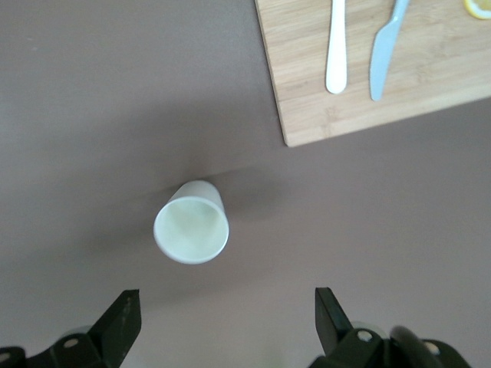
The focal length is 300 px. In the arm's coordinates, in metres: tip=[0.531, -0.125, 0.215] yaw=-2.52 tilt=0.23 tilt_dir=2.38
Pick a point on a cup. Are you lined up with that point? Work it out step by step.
Cup: pixel (198, 214)
Spot straight below the gripper: (228, 173)
Gap right in the image ≈ -0.040 m
Gap up in the image ≈ -0.047 m
Image right, in the arm's axes = (cos(yaw), sin(yaw)) = (cos(-2.52), sin(-2.52)) = (-0.813, -0.582)
Image up, in the arm's axes = (-sin(yaw), cos(yaw)) = (0.582, -0.813)
Move = gap right × image right + gap up × image up = -0.040 × (-0.813, -0.582) + (-0.047) × (0.582, -0.813) = (0.005, 0.061) m
Target = tip + move = (0.531, -0.125) + (0.005, 0.061) = (0.536, -0.064) m
Distance to move = √(0.005² + 0.061²) = 0.061 m
Lined up (within 0.02 m)? 0.061 ≥ 0.02, so no
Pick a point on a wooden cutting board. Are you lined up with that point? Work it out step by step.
Wooden cutting board: pixel (440, 69)
Spot straight below the gripper: (228, 173)
Gap right in the image ≈ 0.246 m
Gap up in the image ≈ 0.122 m
Image right, in the arm's axes = (cos(yaw), sin(yaw)) = (cos(-2.52), sin(-2.52)) = (-0.813, -0.582)
Image up, in the arm's axes = (-sin(yaw), cos(yaw)) = (0.582, -0.813)
Move = gap right × image right + gap up × image up = 0.246 × (-0.813, -0.582) + 0.122 × (0.582, -0.813) = (-0.129, -0.242) m
Target = tip + move = (0.531, -0.125) + (-0.129, -0.242) = (0.402, -0.367) m
Distance to move = √((-0.129)² + (-0.242)²) = 0.274 m
Lined up (within 0.02 m)? 0.274 ≥ 0.02, so no
